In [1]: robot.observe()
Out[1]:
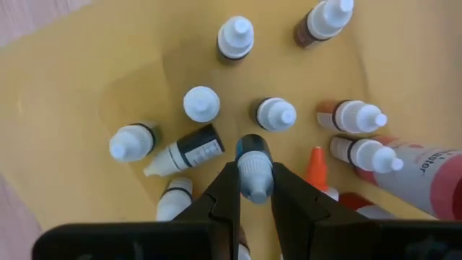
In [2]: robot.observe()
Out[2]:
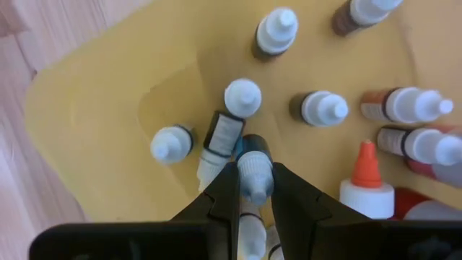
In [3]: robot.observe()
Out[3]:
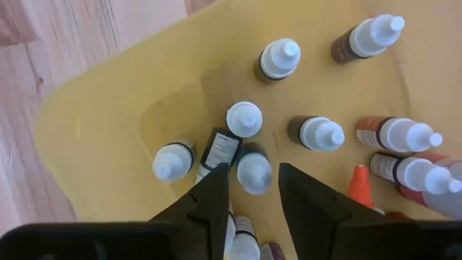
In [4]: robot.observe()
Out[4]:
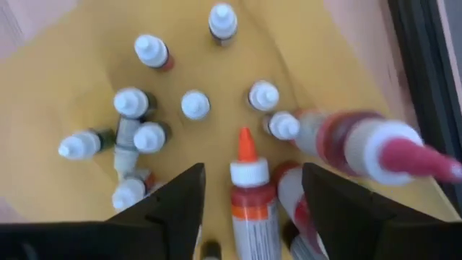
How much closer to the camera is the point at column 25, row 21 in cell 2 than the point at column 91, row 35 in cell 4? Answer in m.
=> 0.033 metres
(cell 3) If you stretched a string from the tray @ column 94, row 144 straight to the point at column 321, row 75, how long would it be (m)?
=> ~0.150 metres
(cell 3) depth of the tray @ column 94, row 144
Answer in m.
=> ~0.146 metres
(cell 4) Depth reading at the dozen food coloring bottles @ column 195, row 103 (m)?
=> ~0.137 metres
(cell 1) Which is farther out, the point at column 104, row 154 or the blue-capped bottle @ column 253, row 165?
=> the point at column 104, row 154
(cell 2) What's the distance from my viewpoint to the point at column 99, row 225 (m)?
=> ~0.037 metres
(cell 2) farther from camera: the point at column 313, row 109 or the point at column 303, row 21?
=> the point at column 303, row 21
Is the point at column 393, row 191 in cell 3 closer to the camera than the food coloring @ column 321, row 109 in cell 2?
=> no
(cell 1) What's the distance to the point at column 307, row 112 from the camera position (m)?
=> ~0.156 metres
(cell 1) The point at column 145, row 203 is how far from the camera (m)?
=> ~0.153 metres
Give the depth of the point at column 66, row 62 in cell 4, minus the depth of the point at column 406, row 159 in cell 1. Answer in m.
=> 0.050 metres
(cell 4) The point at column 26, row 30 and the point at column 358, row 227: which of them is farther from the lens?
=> the point at column 26, row 30
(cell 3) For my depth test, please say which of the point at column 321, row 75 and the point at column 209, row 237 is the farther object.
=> the point at column 321, row 75
